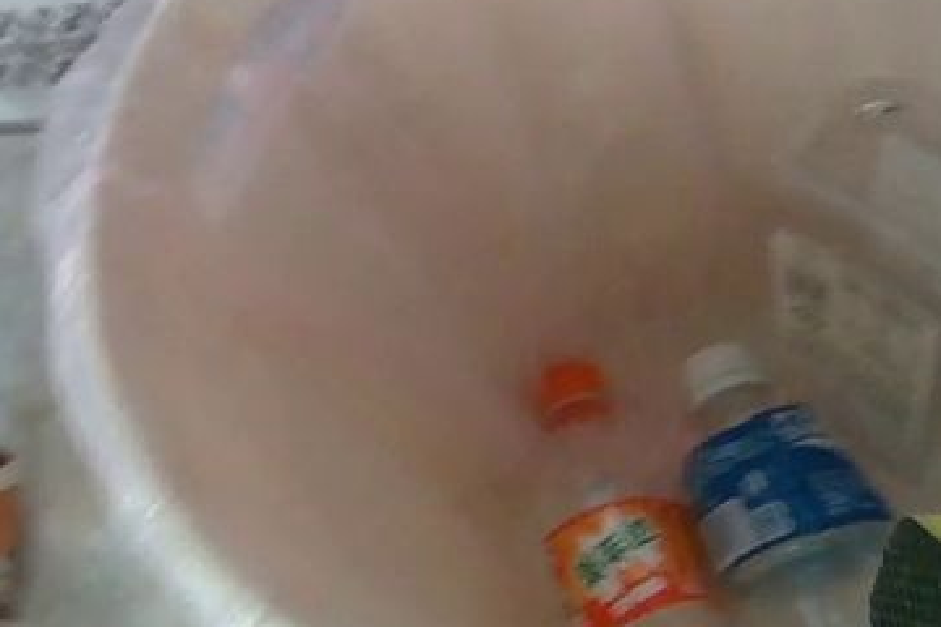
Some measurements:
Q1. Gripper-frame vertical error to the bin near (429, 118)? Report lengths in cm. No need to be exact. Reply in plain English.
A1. The TCP, moving up or down in the gripper's own frame to center on the bin near (429, 118), needs to go 6 centimetres down.

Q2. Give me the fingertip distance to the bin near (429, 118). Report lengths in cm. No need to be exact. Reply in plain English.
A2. Right now, the bin near (429, 118) is 26 centimetres from the gripper tips.

